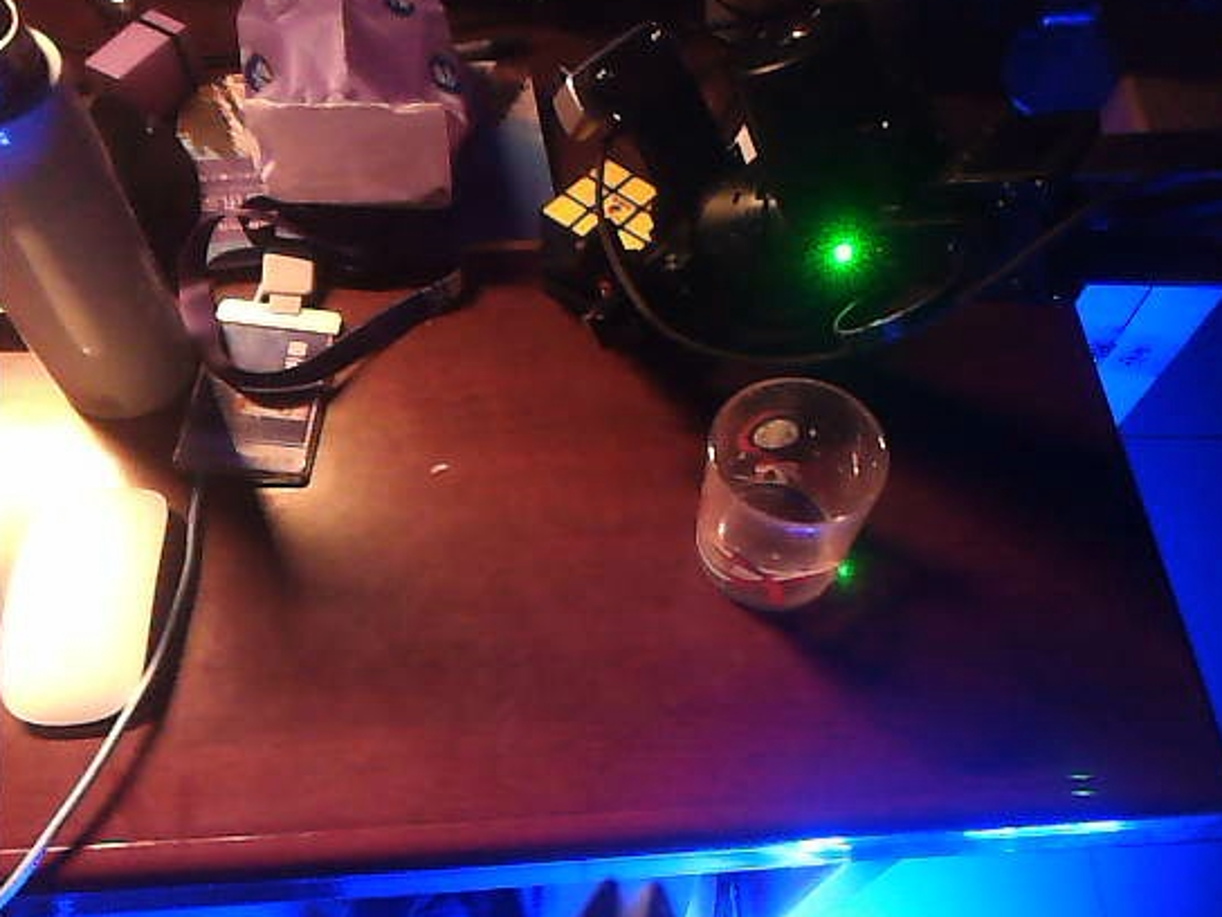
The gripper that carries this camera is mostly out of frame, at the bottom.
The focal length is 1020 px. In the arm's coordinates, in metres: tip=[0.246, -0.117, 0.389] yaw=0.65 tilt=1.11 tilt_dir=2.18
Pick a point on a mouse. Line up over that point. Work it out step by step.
Mouse: at (79, 594)
Spot straight below the gripper: below the image
Gap right in the image ≈ -0.251 m
Gap up in the image ≈ 0.189 m
Image right, in the arm's axes = (cos(yaw), sin(yaw)) = (cos(0.65), sin(0.65)) = (0.796, 0.605)
Image up, in the arm's axes = (-sin(yaw), cos(yaw)) = (-0.605, 0.796)
Move = gap right · image right + gap up · image up = -0.251 · (0.796, 0.605) + 0.189 · (-0.605, 0.796) = (-0.314, -0.001) m
Goal = tip + move = (0.246, -0.117) + (-0.314, -0.001) = (-0.068, -0.118) m
Distance to move = √((-0.314)² + (-0.001)²) = 0.314 m
Lined up before moving (within 0.02 m)? 0.314 ≥ 0.02, so no
